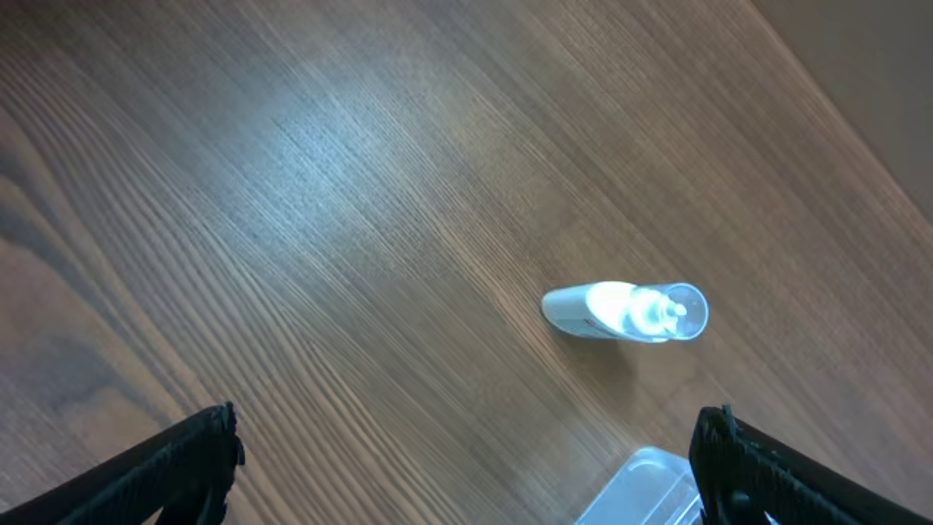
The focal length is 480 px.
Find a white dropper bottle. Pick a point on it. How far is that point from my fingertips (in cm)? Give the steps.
Where the fingertips would meet: at (463, 430), depth ≈ 9.5 cm
White dropper bottle: at (610, 308), depth ≈ 28.2 cm
Ahead = object depth − fingertip depth = 28.2 − 9.5 = 18.7 cm
Right of the fingertips ≈ 8.5 cm
Down from the fingertips ≈ -0.7 cm
Total distance = √(ahead² + right² + down²) = √(18.7² + 8.5² + (-0.7)²) = 20.6 cm
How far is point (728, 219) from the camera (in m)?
0.416
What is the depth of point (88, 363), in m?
0.313
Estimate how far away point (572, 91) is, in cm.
40.3
